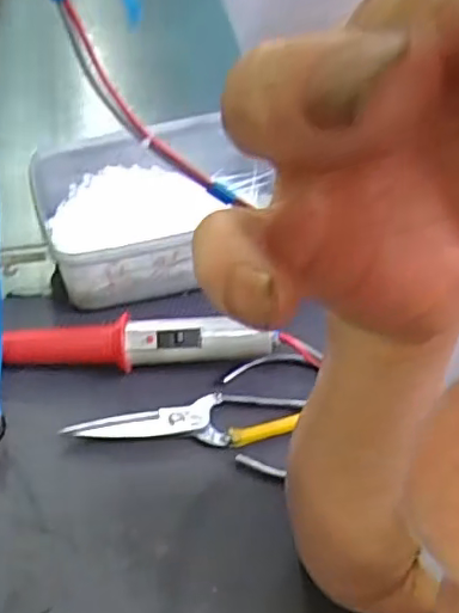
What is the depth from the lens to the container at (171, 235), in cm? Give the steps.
Edges: (40, 231), (271, 181)
Real span parallel to the image plane ≈ 20.1 cm
Apparent span = √((271 − 40)² + (231 − 181)²) = 236 px
Focal length ≈ 660 px
Distance = focal length × real span ÷ apparent span = 660 × 20.1 ÷ 236 = 56.2 cm
